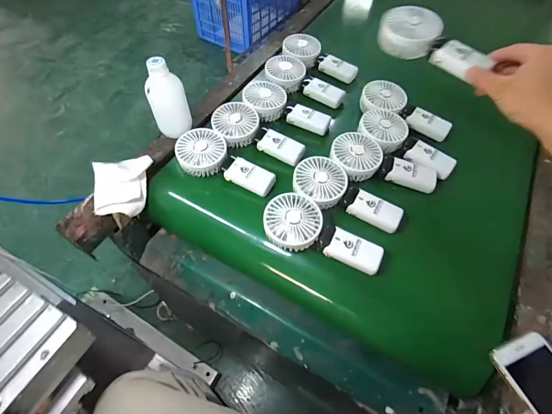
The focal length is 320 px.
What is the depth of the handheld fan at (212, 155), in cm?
56.8
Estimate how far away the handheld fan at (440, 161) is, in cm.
59.3
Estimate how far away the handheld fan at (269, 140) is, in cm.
59.4
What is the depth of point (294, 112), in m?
0.64
